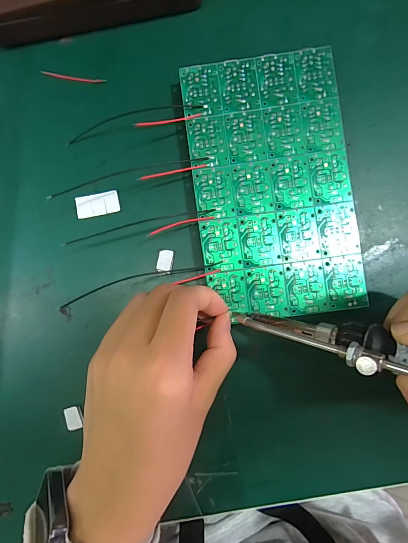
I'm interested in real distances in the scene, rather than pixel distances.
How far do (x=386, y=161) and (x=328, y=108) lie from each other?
5.6cm

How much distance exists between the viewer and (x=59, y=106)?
0.234m

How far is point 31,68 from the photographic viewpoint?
0.236 metres

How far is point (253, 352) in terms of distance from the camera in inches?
8.89

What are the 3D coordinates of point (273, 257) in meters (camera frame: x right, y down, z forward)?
(0.046, -0.009, 0.213)

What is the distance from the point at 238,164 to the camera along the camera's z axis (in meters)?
0.216

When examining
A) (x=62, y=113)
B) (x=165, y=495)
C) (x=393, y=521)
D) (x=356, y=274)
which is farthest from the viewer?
(x=393, y=521)

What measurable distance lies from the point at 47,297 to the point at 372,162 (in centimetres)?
25.1

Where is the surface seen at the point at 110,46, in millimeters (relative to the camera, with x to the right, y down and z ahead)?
(-68, -163, 234)

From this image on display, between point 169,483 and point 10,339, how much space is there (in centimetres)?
15.0

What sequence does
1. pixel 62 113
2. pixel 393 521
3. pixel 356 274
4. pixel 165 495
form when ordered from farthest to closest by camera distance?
pixel 393 521 > pixel 62 113 > pixel 356 274 > pixel 165 495

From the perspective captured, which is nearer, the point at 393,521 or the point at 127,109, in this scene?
the point at 127,109

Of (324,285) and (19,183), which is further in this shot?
(19,183)

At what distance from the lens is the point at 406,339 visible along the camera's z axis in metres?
0.138

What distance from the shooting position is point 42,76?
236 mm

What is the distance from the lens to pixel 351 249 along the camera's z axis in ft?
0.694

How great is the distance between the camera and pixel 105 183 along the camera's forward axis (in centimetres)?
22.9

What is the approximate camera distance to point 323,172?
21.3 centimetres

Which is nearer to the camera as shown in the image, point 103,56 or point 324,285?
point 324,285

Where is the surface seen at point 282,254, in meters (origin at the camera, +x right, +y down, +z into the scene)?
(0.052, -0.011, 0.213)

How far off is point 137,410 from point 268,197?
0.150 meters

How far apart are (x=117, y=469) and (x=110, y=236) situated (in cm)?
14.5

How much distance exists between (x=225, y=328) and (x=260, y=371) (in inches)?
2.07
